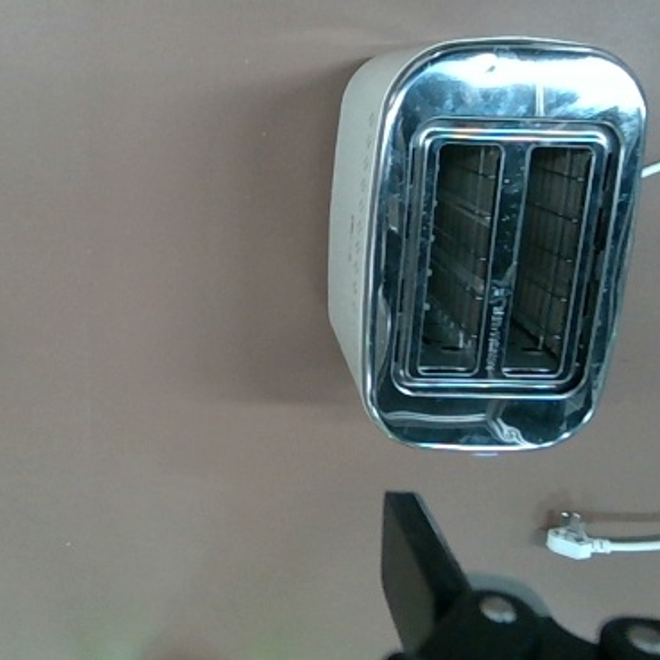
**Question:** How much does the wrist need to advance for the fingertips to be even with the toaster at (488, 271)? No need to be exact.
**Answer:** ~25 cm.

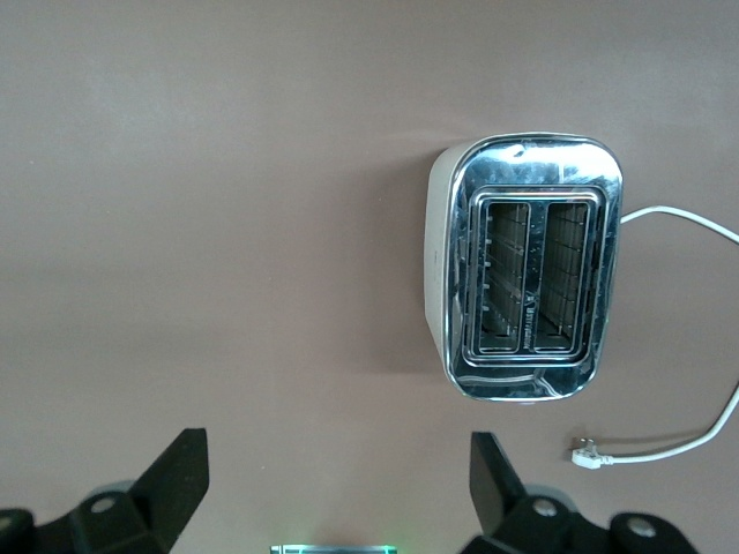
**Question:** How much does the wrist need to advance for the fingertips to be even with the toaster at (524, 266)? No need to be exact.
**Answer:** ~24 cm.

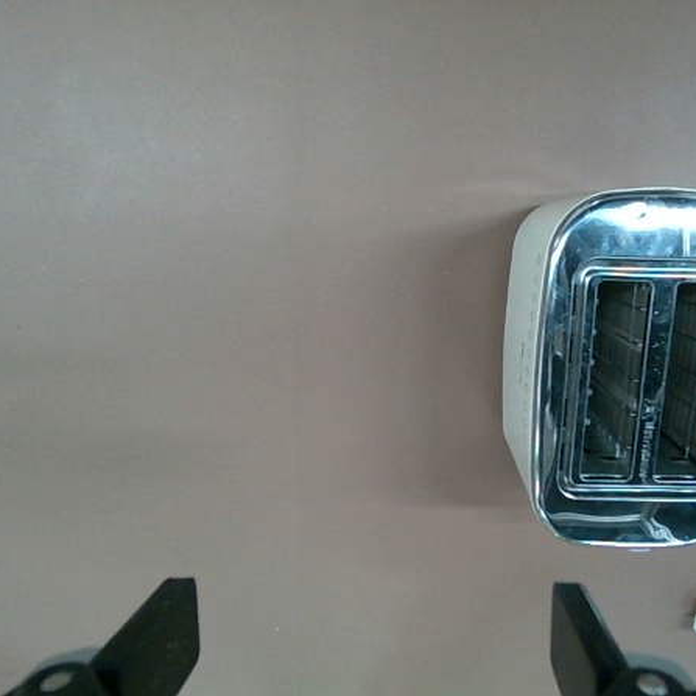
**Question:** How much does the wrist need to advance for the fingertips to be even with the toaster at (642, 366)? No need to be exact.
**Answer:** ~24 cm.

